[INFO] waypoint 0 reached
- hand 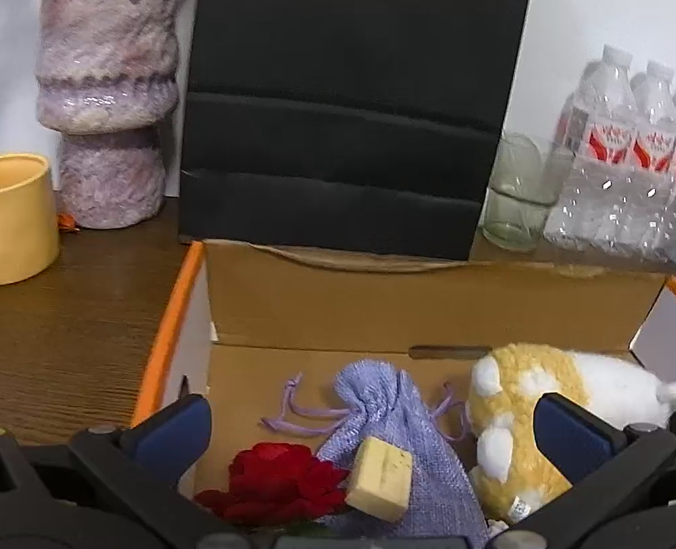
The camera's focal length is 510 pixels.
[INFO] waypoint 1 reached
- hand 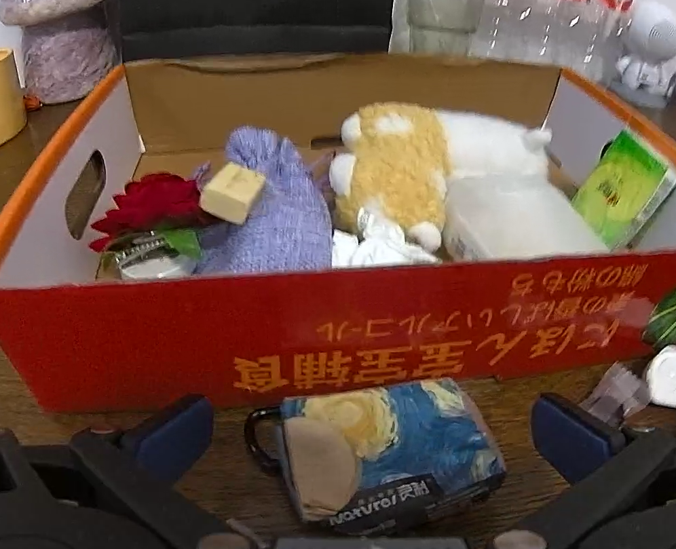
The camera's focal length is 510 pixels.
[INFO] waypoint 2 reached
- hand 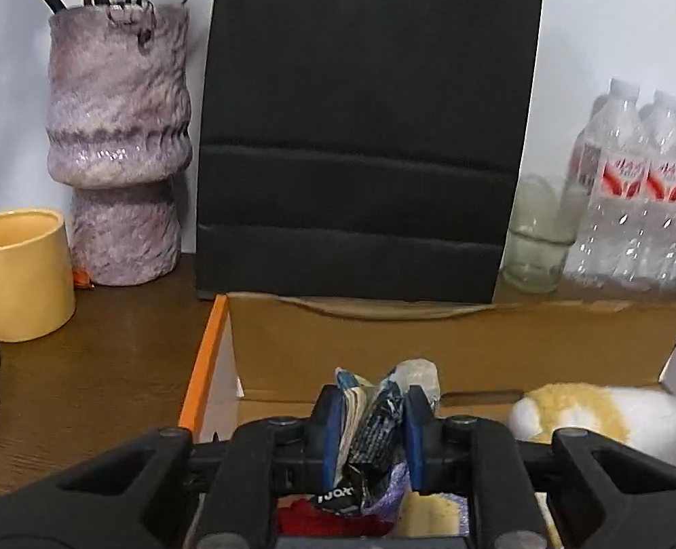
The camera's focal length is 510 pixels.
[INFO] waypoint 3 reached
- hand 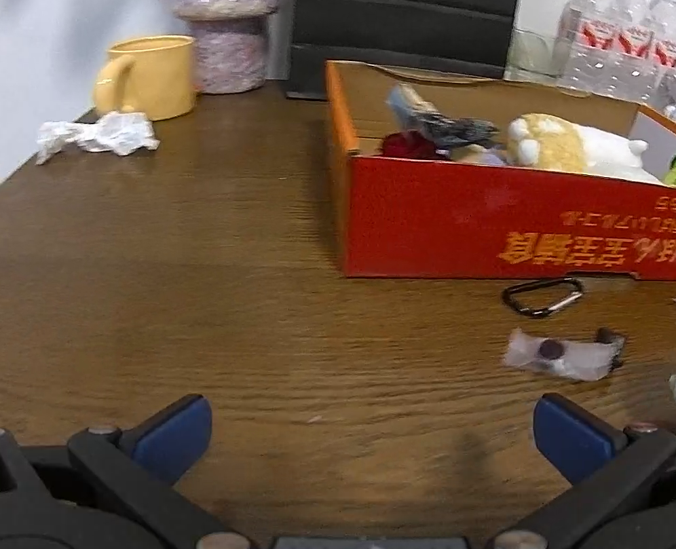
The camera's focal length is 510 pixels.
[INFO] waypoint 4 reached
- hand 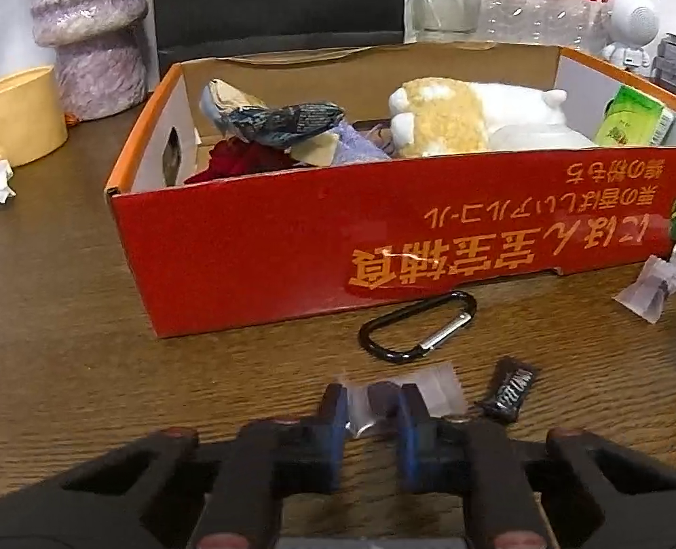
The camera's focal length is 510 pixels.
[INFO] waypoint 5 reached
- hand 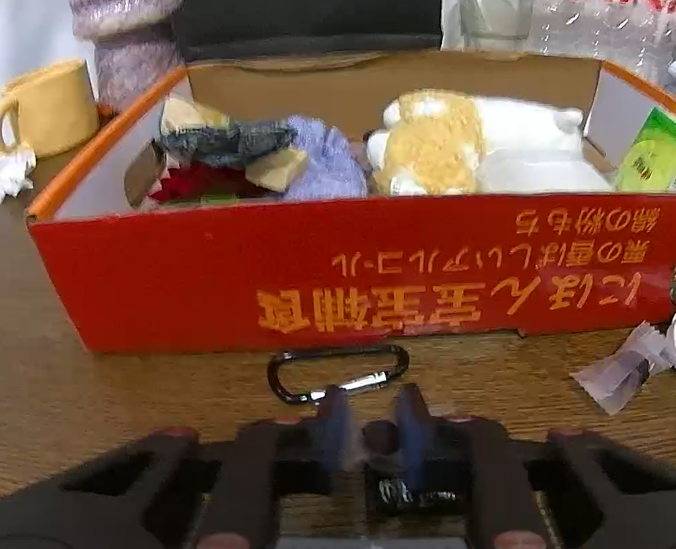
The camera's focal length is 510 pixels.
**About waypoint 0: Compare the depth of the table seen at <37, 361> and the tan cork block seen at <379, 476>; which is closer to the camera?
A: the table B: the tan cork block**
B: the tan cork block

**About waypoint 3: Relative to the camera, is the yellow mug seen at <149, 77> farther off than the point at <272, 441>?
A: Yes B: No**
A: Yes

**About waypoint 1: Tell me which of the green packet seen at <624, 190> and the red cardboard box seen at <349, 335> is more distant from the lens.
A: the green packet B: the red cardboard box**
A: the green packet

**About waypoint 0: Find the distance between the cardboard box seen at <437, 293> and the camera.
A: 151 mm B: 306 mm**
B: 306 mm

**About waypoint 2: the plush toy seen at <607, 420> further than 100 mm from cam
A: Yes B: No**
A: Yes

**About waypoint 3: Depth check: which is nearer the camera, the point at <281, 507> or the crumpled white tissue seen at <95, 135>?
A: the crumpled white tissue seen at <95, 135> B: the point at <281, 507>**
B: the point at <281, 507>

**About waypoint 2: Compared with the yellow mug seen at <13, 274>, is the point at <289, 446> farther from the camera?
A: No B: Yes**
A: No

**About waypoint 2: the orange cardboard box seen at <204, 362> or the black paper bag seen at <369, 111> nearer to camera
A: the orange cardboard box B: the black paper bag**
A: the orange cardboard box

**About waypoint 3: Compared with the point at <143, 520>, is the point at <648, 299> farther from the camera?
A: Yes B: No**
A: Yes

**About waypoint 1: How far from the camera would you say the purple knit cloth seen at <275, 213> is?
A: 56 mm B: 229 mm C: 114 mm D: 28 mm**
B: 229 mm

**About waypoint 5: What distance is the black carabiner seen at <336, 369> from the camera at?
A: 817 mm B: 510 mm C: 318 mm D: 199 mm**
D: 199 mm

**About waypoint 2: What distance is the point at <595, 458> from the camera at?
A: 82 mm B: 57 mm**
A: 82 mm

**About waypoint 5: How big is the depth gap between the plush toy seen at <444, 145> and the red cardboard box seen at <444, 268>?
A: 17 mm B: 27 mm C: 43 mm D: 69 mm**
D: 69 mm

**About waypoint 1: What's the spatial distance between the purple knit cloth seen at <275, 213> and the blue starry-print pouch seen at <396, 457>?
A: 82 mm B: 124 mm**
B: 124 mm

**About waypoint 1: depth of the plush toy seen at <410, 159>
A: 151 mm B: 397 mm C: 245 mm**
C: 245 mm

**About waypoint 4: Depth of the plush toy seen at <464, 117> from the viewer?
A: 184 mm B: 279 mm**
B: 279 mm

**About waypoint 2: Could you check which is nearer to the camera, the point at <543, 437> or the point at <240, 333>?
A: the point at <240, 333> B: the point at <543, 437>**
B: the point at <543, 437>

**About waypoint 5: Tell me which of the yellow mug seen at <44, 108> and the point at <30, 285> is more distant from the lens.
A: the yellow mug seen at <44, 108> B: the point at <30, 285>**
A: the yellow mug seen at <44, 108>

